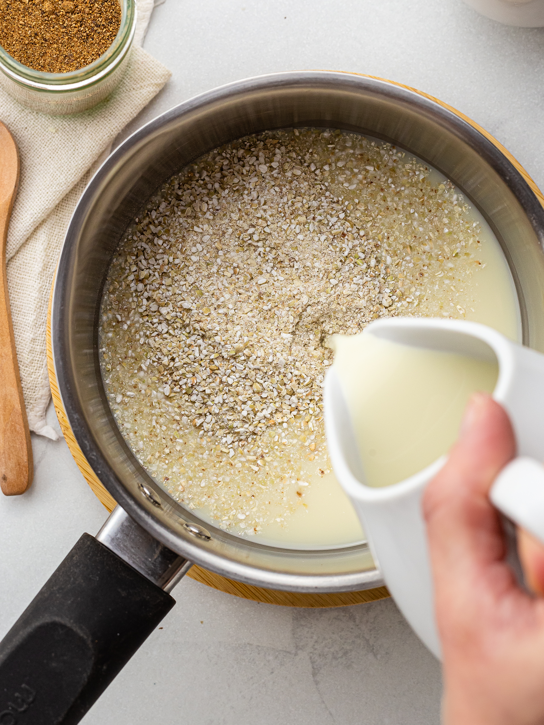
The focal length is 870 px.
Seen from the camera, the bamboo trivet board near (x=198, y=569) lies at a depth of 13.6 inches.
